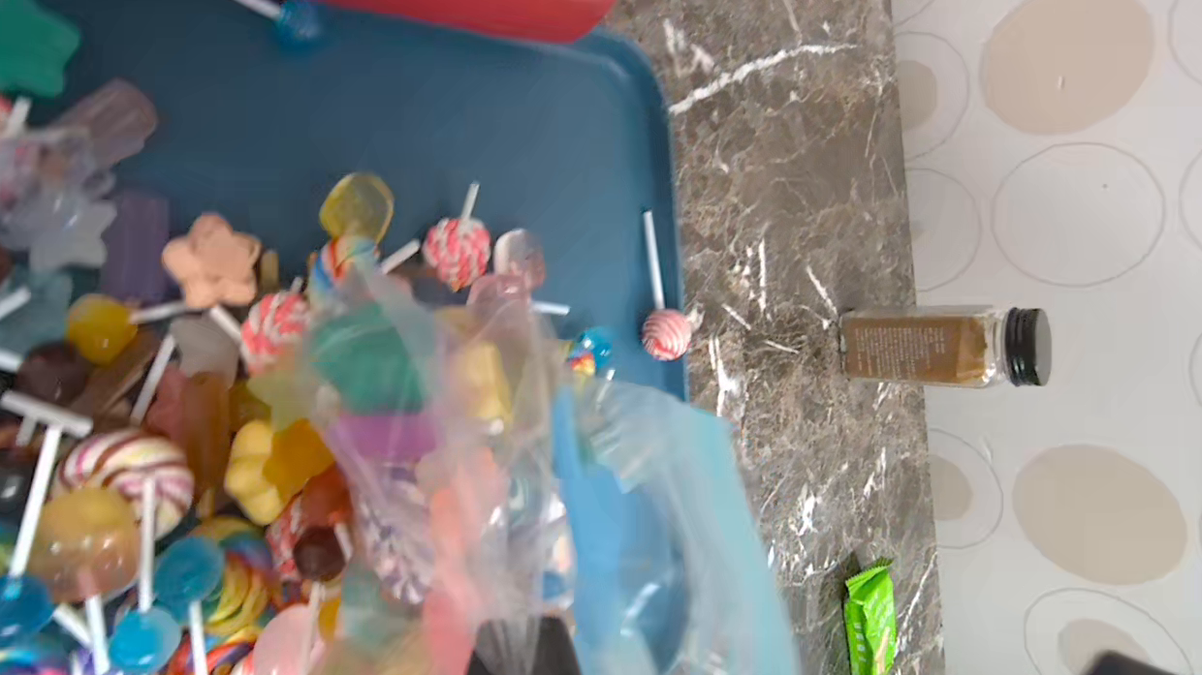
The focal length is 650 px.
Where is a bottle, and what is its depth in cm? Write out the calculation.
Pixel: (969, 347)
Opposite edges: (945, 307), (945, 384)
Span in the image = 384 - 307 = 77 px
True span ~ 4.4 cm
Depth = focal length * true span / span in the image = 650 * 4.4 / 77 = 37.1 cm
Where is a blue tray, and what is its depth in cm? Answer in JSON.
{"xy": [582, 177], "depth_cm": 27.8}
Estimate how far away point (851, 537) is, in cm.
44.3
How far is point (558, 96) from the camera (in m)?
0.270
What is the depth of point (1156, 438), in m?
0.484
